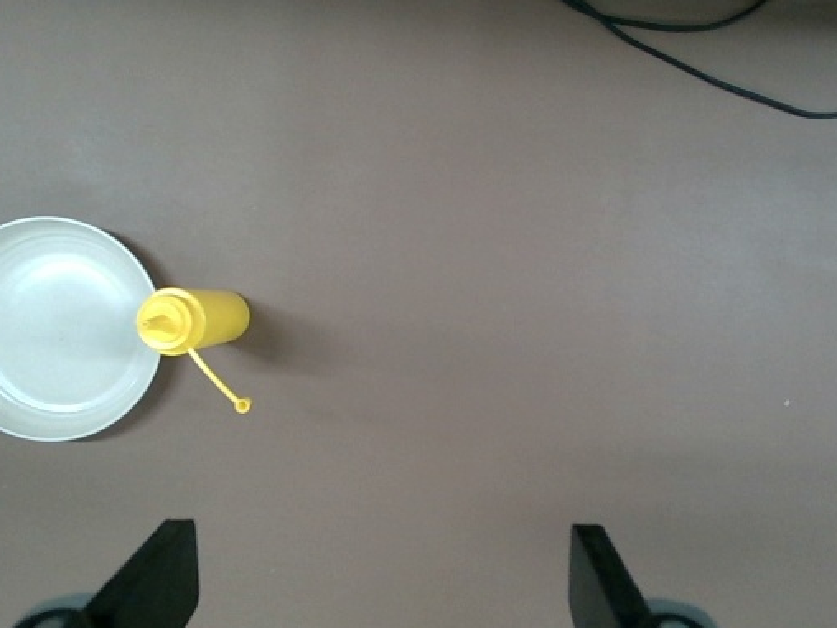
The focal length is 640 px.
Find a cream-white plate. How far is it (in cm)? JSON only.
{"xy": [43, 353], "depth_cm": 57.3}
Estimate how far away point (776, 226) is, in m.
0.60
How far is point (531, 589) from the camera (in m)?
0.60
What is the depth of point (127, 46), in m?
0.57
